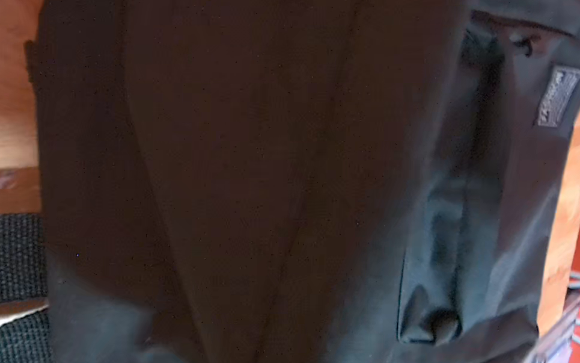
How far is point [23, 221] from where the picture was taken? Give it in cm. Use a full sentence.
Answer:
From the viewpoint of this photo, point [23, 221] is 12.4 cm away.
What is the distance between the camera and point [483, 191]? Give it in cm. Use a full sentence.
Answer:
Point [483, 191] sits 26.5 cm from the camera.
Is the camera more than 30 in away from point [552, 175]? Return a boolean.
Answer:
false
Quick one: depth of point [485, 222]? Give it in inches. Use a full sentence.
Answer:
From the lens, point [485, 222] is about 10.5 in away.
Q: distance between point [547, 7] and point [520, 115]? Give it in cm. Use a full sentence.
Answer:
A string stretched from point [547, 7] to point [520, 115] would measure 6.4 cm.
